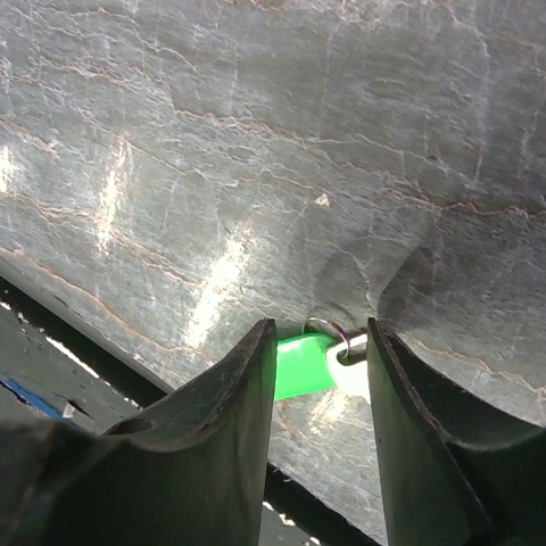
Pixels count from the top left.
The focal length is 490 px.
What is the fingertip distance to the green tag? around 2.9 cm
